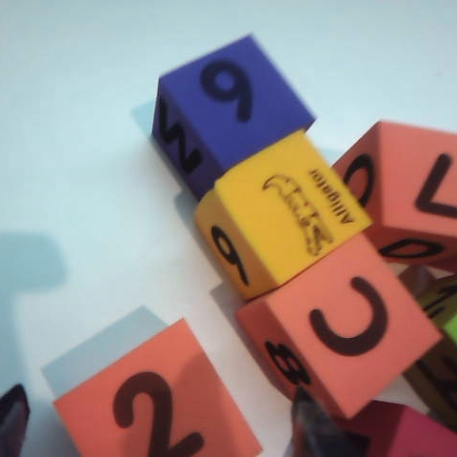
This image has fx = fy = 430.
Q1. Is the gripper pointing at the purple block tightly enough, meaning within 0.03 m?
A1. No.

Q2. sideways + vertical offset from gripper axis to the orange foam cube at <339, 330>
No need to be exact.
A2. 0.06 m to the right, 0.03 m down.

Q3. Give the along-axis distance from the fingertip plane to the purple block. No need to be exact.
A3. 0.12 m.

